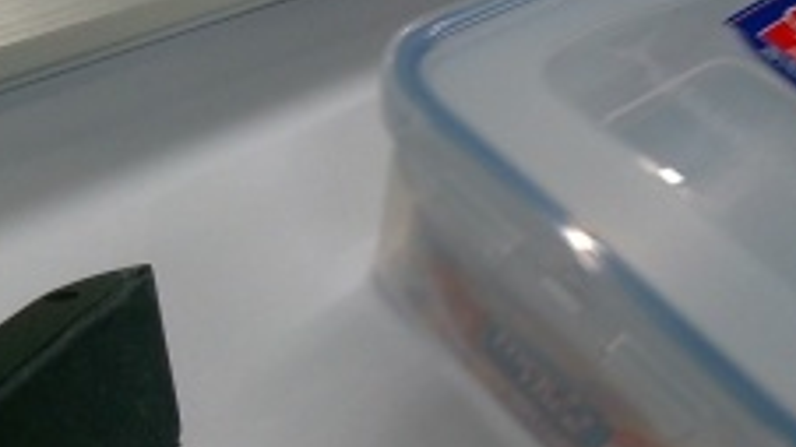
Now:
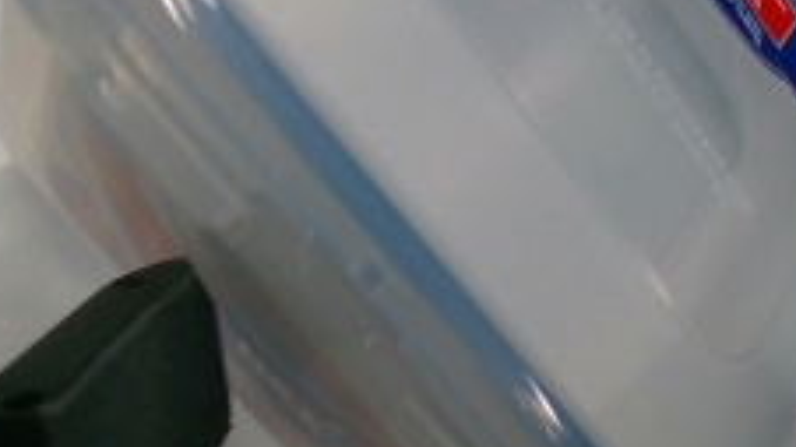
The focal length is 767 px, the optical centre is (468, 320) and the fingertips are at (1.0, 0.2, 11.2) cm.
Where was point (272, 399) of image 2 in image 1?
[545, 414]
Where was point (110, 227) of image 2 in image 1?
[442, 318]
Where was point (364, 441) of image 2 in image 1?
[609, 425]
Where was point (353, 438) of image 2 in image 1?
[600, 424]
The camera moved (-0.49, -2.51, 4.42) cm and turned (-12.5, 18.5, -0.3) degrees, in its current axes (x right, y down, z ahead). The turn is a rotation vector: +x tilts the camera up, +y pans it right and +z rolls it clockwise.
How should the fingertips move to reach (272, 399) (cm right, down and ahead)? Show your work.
Same point in image 1: (545, 414)
Lens distortion: small
With the camera's turn undone = (545, 414) rotated by (12.5, -18.5, 0.3) degrees = (293, 244)
Parallax in y = 244 - 399 = -155 px
Pixels from centre = 244 - 320 = -76 px
Depth = (focal length * move down - pixels from centre * move ahead) / parallax = (767 * (-2.51) - (-76) * 4.42) / (-155) = (-1925.17 - (-335.92)) / (-155) = -1589.25 / (-155) = 10.3 cm
Right of the camera = (x - centre x) * depth / focal length = (272 - 468) * 10.3 / 767 = -2.6 cm
Down from the camera = (y - centre y) * depth / focal length = (399 - 320) * 10.3 / 767 = 1.1 cm
Offset = (right, down, depth) - fingertips = (-2.6, 1.1, 10.3) - (1.0, 0.2, 11.2) = (-3.6, 0.9, -0.9) cm
Would closing now pinch that exact spot? maybe
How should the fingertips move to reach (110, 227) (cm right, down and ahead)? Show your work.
Same point in image 1: (442, 318)
Lens distortion: small
With the camera's turn undone = (442, 318) rotated by (12.5, -18.5, 0.3) degrees = (177, 139)
Parallax in y = 139 - 227 = -88 px
Pixels from centre = 139 - 320 = -181 px
Depth = (focal length * move down - pixels from centre * move ahead) / parallax = (767 * (-2.51) - (-181) * 4.42) / (-88) = (-1925.17 - (-800.02)) / (-88) = -1125.15 / (-88) = 12.8 cm
Right of the camera = (x - centre x) * depth / focal length = (110 - 468) * 12.8 / 767 = -6.0 cm
Down from the camera = (y - centre y) * depth / focal length = (227 - 320) * 12.8 / 767 = -1.6 cm
Offset = (right, down, depth) - fingertips = (-6.0, -1.6, 12.8) - (1.0, 0.2, 11.2) = (-7.0, -1.8, 1.6) cm
Would closing now pinch that exact spot? no
